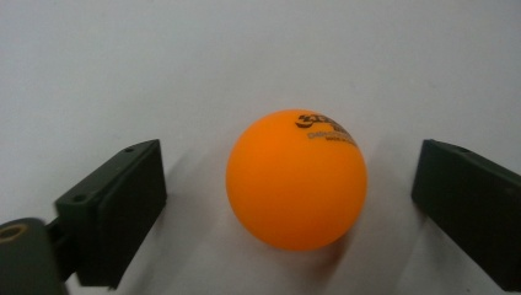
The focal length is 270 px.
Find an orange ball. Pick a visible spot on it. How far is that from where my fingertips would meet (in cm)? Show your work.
Where the fingertips would meet: pixel (284, 152), depth ≈ 11.2 cm
Orange ball: pixel (297, 175), depth ≈ 6.2 cm
Ahead = object depth - fingertip depth = 6.2 - 11.2 = -5.0 cm
Right of the fingertips ≈ -0.1 cm
Down from the fingertips ≈ 0.4 cm
Total distance = √(ahead² + right² + down²) = √((-5.0)² + (-0.1)² + 0.4²) = 5.0 cm
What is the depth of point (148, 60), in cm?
12.4
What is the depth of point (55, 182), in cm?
10.0
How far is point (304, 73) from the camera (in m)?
0.120
